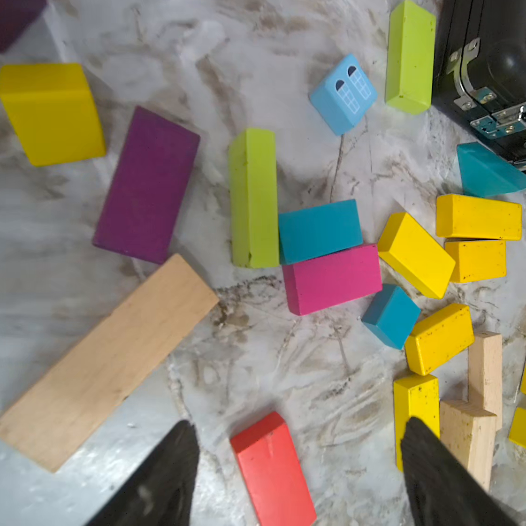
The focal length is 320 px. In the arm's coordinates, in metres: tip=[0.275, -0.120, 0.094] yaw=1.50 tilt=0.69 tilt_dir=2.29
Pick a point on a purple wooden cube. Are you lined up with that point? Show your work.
Purple wooden cube: pixel (135, 227)
Going straight down, the gripper lands at: (222, 357)
Error right in the image: about -0.041 m
Error up in the image: about 0.062 m
Image right, in the arm's axes = (cos(yaw), sin(yaw)) = (cos(1.50), sin(1.50)) = (0.071, 0.997)
Image up, in the arm's axes = (-sin(yaw), cos(yaw)) = (-0.997, 0.071)
Move = error right * image right + error up * image up = -0.041 * (0.071, 0.997) + 0.062 * (-0.997, 0.071) = (-0.065, -0.036) m
Goal = tip + move = (0.275, -0.120) + (-0.065, -0.036) = (0.210, -0.156) m
Distance to move = sqrt((-0.065)^2 + (-0.036)^2) = 0.074 m
Lined up (within 0.02 m)? 0.074 >= 0.02, so no
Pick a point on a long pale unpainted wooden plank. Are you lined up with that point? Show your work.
Long pale unpainted wooden plank: pixel (54, 417)
Going straight down, the gripper lands at: (222, 357)
Error right in the image: about -0.070 m
Error up in the image: about -0.008 m
Image right, in the arm's axes = (cos(yaw), sin(yaw)) = (cos(1.50), sin(1.50)) = (0.071, 0.997)
Image up, in the arm's axes = (-sin(yaw), cos(yaw)) = (-0.997, 0.071)
Move = error right * image right + error up * image up = -0.070 * (0.071, 0.997) + (-0.008) * (-0.997, 0.071) = (0.003, -0.070) m
Goal = tip + move = (0.275, -0.120) + (0.003, -0.070) = (0.278, -0.190) m
Distance to move = sqrt(0.003^2 + (-0.070)^2) = 0.070 m
Lined up (within 0.02 m)? 0.070 >= 0.02, so no
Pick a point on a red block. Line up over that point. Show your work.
Red block: pixel (263, 445)
Going straight down, the gripper lands at: (222, 357)
Error right in the image: about 0.017 m
Error up in the image: about -0.041 m
Image right, in the arm's axes = (cos(yaw), sin(yaw)) = (cos(1.50), sin(1.50)) = (0.071, 0.997)
Image up, in the arm's axes = (-sin(yaw), cos(yaw)) = (-0.997, 0.071)
Move = error right * image right + error up * image up = 0.017 * (0.071, 0.997) + (-0.041) * (-0.997, 0.071) = (0.042, 0.014) m
Goal = tip + move = (0.275, -0.120) + (0.042, 0.014) = (0.317, -0.106) m
Distance to move = sqrt(0.042^2 + 0.014^2) = 0.044 m
Lined up to begin with (within 0.02 m)? 0.044 >= 0.02, so no
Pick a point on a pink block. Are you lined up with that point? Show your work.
Pink block: pixel (329, 280)
Going straight down, the gripper lands at: (222, 357)
Error right in the image: about 0.058 m
Error up in the image: about 0.036 m
Image right, in the arm's axes = (cos(yaw), sin(yaw)) = (cos(1.50), sin(1.50)) = (0.071, 0.997)
Image up, in the arm's axes = (-sin(yaw), cos(yaw)) = (-0.997, 0.071)
Move = error right * image right + error up * image up = 0.058 * (0.071, 0.997) + 0.036 * (-0.997, 0.071) = (-0.032, 0.060) m
Goal = tip + move = (0.275, -0.120) + (-0.032, 0.060) = (0.243, -0.060) m
Distance to move = sqrt((-0.032)^2 + 0.060^2) = 0.068 m
Lined up (within 0.02 m)? 0.068 >= 0.02, so no
